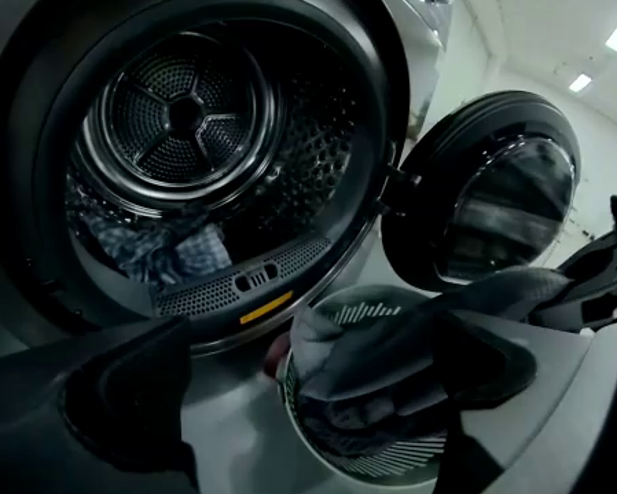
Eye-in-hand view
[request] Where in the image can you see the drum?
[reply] 183,119
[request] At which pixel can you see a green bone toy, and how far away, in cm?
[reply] Not in this picture.
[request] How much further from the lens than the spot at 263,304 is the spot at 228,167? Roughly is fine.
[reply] About 27 cm.
